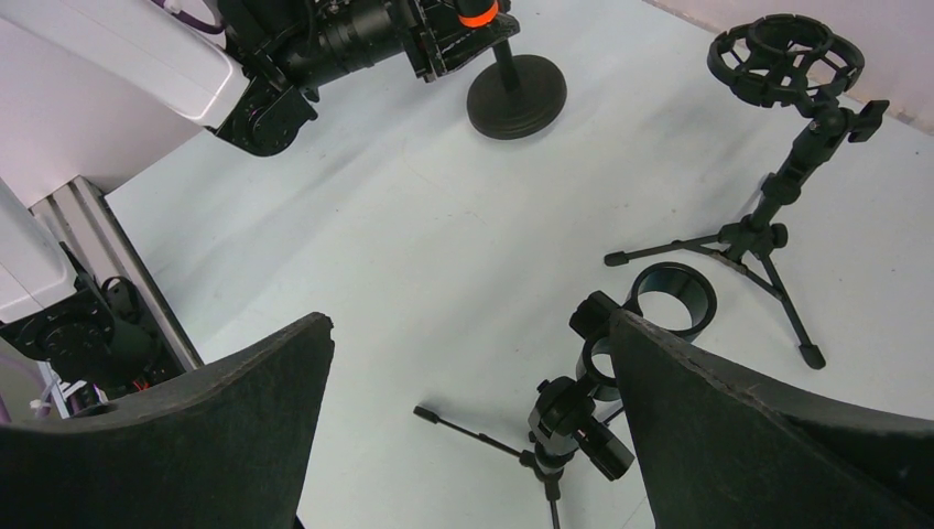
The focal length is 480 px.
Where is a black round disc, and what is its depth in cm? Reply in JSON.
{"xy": [510, 115], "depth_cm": 50.1}
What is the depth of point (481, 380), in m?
0.434
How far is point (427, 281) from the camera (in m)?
0.488
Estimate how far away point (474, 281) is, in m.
0.481
